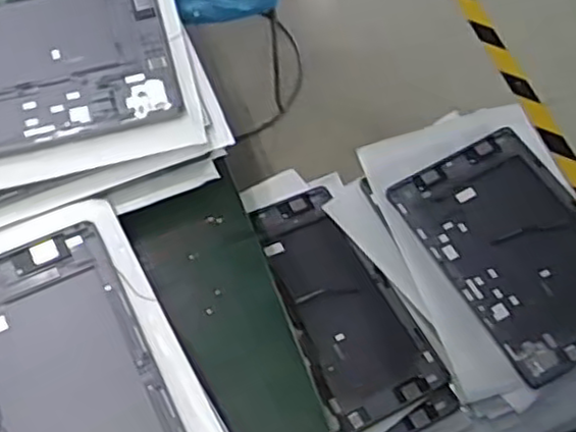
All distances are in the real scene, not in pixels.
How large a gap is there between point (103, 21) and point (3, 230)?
19.4cm

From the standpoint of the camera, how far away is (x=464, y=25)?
1577 millimetres

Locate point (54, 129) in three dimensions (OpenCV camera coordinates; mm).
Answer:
(-180, -67, 552)

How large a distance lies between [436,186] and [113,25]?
1.241 feet

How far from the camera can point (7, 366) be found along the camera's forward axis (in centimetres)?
48.5

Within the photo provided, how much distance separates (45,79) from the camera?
1.881 feet

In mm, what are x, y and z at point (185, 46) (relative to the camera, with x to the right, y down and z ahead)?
(-85, -141, 593)

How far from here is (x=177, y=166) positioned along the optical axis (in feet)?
1.870

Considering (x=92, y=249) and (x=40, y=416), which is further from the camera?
(x=92, y=249)

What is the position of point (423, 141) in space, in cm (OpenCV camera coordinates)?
(15.5, -8.6, 82.3)

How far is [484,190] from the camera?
77.7 centimetres

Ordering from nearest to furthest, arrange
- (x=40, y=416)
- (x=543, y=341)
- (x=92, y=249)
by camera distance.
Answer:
(x=40, y=416) < (x=92, y=249) < (x=543, y=341)

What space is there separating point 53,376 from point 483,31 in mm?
1333

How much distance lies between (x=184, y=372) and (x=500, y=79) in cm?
126.6

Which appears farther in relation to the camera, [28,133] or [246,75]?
[246,75]

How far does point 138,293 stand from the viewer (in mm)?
513

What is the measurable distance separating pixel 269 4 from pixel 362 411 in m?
0.715

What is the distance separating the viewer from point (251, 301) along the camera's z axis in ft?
1.833

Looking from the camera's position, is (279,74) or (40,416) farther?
(279,74)

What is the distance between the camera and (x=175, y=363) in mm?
495

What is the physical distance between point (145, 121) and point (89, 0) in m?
0.134

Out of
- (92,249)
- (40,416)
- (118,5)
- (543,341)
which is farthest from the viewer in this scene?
(543,341)

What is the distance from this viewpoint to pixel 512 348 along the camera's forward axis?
69.2 cm
